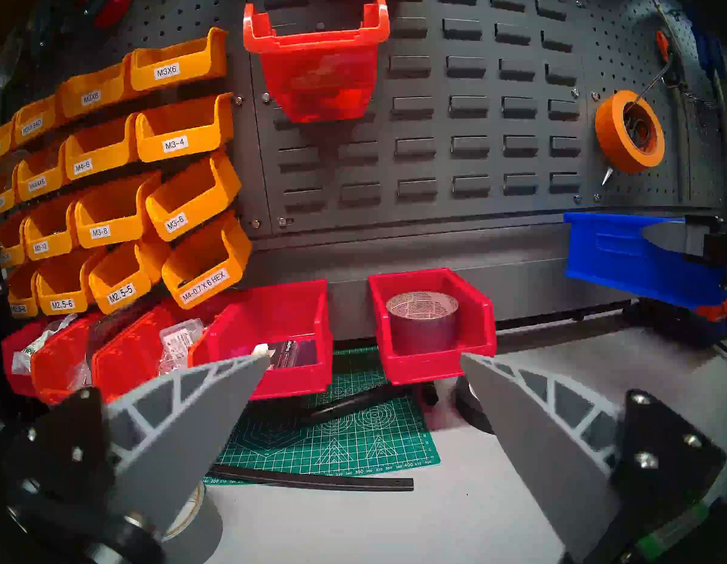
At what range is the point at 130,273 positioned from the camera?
35.4 centimetres

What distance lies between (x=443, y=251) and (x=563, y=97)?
278 mm

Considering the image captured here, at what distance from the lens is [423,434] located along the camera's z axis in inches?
12.63

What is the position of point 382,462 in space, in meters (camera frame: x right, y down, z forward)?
(0.020, 0.185, 0.288)

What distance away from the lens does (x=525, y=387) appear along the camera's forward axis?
0.07 metres

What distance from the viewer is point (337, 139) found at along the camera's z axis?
1.149 ft

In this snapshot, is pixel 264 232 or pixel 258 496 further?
pixel 264 232

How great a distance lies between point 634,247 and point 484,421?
9.74 inches

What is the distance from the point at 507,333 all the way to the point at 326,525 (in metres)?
0.43

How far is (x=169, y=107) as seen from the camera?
0.979 feet

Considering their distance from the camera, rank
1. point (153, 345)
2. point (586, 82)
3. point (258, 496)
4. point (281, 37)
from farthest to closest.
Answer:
point (586, 82)
point (153, 345)
point (258, 496)
point (281, 37)

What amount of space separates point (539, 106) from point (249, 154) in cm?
38.9

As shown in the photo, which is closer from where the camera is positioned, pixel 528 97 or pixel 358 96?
pixel 358 96

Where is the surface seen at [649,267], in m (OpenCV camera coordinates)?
(0.292, -0.014, 0.252)

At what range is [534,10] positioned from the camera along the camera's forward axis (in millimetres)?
313

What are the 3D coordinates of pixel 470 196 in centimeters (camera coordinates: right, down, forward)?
(14.4, -11.4, 38.3)

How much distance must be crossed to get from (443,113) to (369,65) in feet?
0.59

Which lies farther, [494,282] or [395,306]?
[494,282]

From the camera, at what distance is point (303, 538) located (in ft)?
0.71

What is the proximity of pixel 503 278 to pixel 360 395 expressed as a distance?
0.24 m

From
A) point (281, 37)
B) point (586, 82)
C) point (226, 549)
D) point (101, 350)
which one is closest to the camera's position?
point (281, 37)

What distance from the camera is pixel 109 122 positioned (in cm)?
29.3

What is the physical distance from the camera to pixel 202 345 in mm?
244
